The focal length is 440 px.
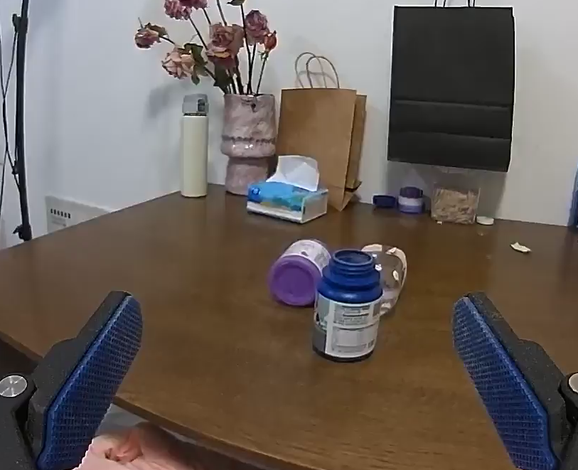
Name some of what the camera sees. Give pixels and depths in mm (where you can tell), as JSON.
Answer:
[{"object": "upright blue bottle", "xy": [348, 306], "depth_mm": 386}, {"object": "purple bottle", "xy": [298, 271], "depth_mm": 500}, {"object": "clear patterned glass cup", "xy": [394, 264]}]

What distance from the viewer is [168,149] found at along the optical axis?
121.9cm

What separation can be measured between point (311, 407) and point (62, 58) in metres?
1.454

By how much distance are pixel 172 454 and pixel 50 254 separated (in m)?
0.354

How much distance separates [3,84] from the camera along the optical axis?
1456 millimetres

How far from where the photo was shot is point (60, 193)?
4.777 ft

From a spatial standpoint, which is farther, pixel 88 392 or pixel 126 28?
pixel 126 28

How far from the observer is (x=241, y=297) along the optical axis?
533mm

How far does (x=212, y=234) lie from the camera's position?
2.483 feet

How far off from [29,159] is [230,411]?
1566 mm

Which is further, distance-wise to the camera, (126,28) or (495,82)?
(126,28)

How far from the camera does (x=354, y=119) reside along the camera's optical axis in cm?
92.6

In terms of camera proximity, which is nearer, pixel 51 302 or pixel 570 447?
pixel 570 447

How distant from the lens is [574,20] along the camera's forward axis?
729 millimetres

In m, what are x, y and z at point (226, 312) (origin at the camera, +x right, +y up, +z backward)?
(-0.071, -0.090, -0.495)

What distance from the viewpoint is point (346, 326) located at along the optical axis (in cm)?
39.2

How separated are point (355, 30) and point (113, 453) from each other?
3.121 ft

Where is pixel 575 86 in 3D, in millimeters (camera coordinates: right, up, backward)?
(636, 306, -774)
